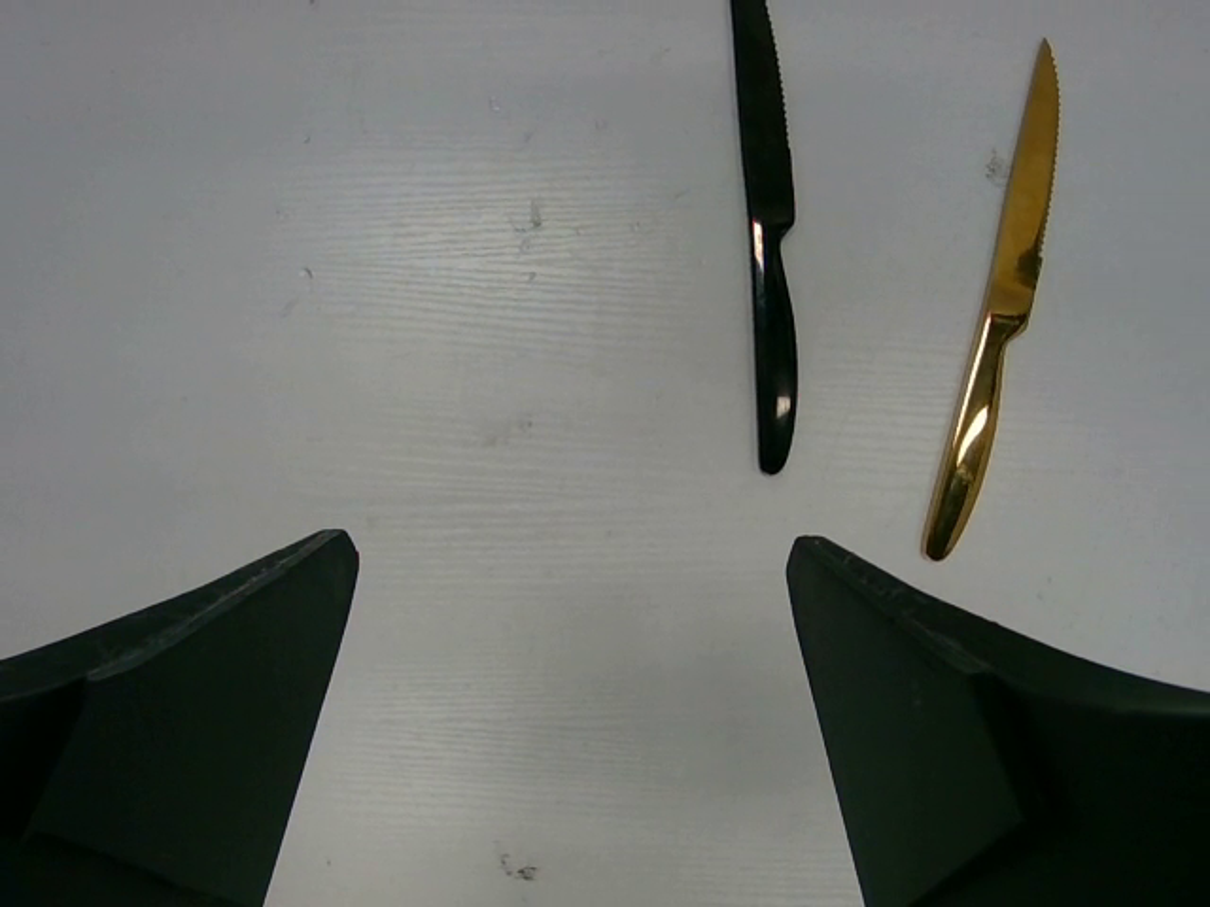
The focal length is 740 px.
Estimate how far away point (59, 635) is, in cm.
30.9
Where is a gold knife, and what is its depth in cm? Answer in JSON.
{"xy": [1027, 197], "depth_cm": 30.1}
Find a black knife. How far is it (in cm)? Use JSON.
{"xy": [759, 80], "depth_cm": 29.5}
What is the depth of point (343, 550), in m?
0.148
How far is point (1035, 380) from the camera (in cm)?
30.6
